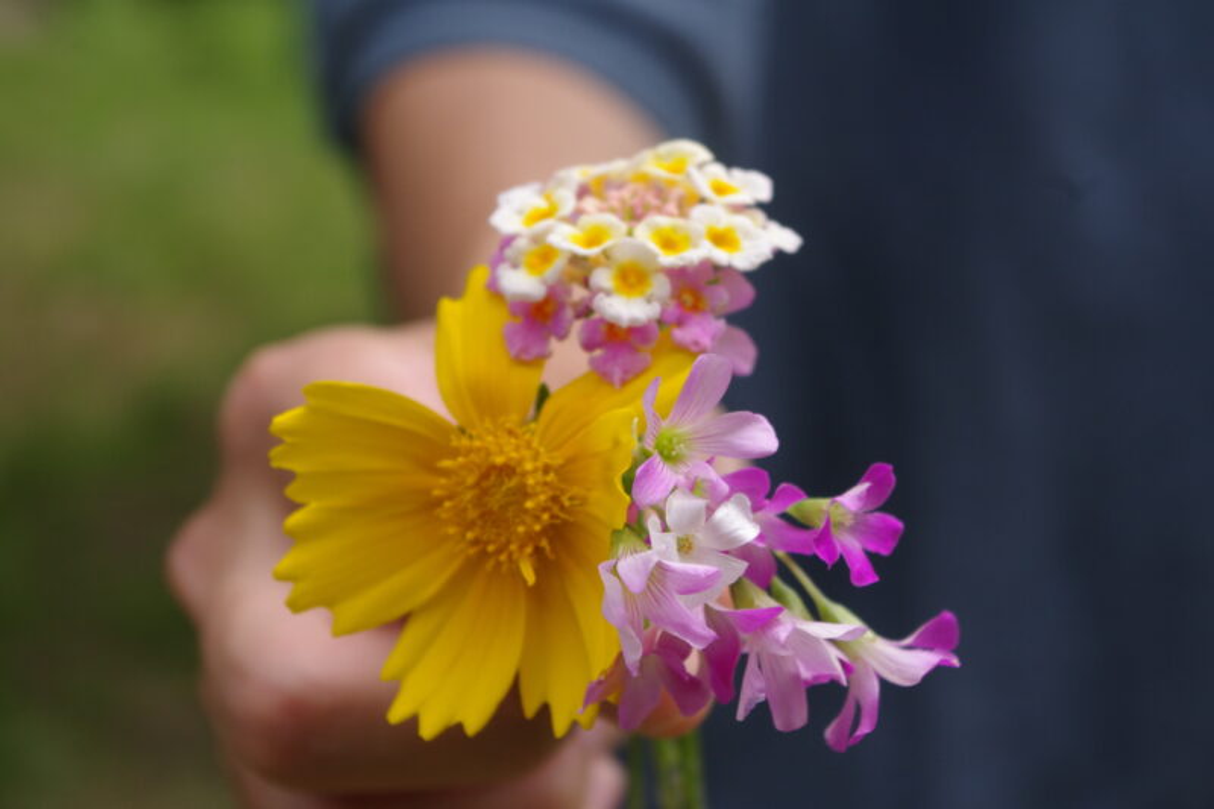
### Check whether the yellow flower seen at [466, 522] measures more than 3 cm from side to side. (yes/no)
Yes

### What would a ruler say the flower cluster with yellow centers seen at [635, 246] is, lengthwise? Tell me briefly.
around 3.6 cm

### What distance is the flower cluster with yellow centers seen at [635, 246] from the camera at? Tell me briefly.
About 21.6 cm from the camera.

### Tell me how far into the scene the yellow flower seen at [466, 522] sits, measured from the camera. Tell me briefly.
Roughly 22.7 cm.

